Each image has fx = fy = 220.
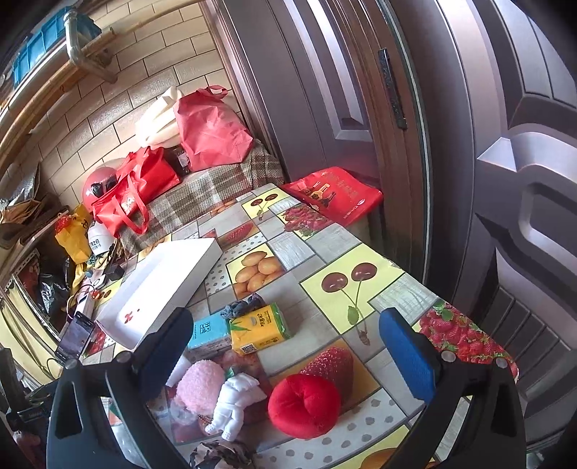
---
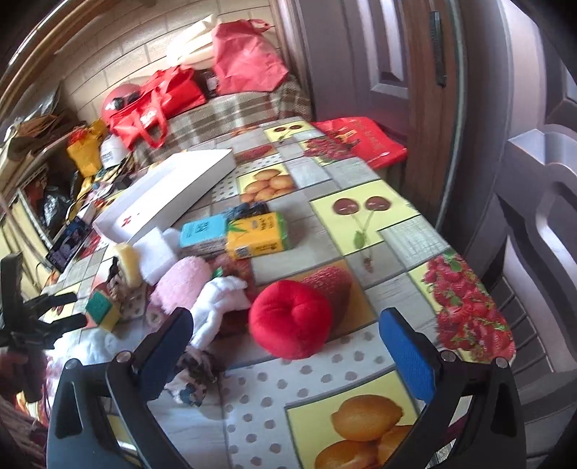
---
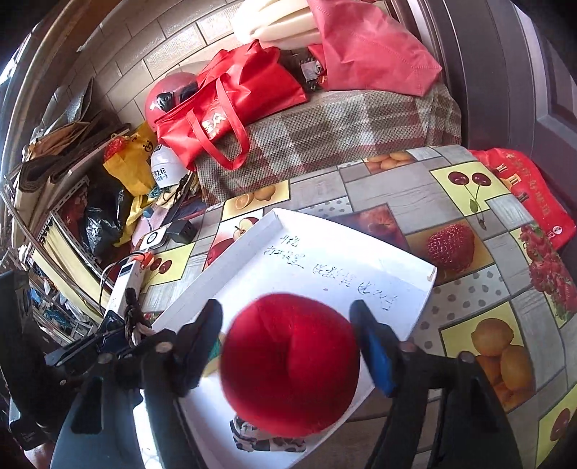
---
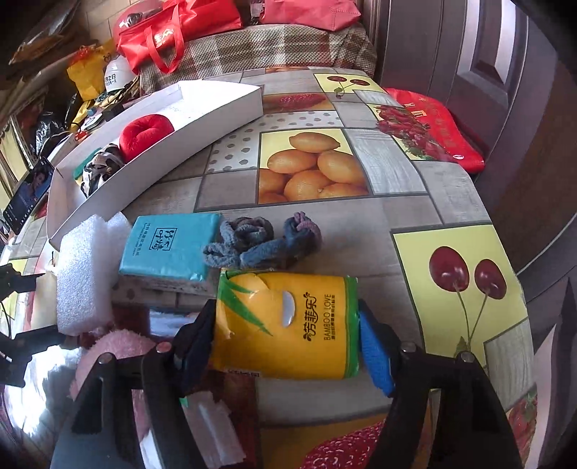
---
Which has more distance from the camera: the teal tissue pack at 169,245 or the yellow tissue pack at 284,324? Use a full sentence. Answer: Of the yellow tissue pack at 284,324 and the teal tissue pack at 169,245, the more remote from the camera is the teal tissue pack.
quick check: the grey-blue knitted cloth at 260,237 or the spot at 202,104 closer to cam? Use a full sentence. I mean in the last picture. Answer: In the depth comparison of the grey-blue knitted cloth at 260,237 and the spot at 202,104, the closer one is the grey-blue knitted cloth at 260,237.
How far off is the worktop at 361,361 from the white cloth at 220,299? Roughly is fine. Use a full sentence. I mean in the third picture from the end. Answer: The segment joining the white cloth at 220,299 and the worktop at 361,361 has a length of 14 cm.
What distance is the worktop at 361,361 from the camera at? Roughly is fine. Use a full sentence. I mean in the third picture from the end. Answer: The range from the camera to the worktop at 361,361 is 16 cm.
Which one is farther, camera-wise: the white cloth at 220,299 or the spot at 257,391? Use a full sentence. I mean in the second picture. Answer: Between the white cloth at 220,299 and the spot at 257,391, the object deeper in the scene is the white cloth at 220,299.
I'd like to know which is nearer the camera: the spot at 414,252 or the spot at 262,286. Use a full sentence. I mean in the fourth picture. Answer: Of the spot at 414,252 and the spot at 262,286, the camera is closer to the spot at 262,286.
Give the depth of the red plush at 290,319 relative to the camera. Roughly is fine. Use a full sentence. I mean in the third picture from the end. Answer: In camera coordinates, the red plush at 290,319 has a depth of 15 cm.
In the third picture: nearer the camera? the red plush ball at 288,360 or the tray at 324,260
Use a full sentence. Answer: For the red plush ball at 288,360 versus the tray at 324,260, closer to the camera is the red plush ball.
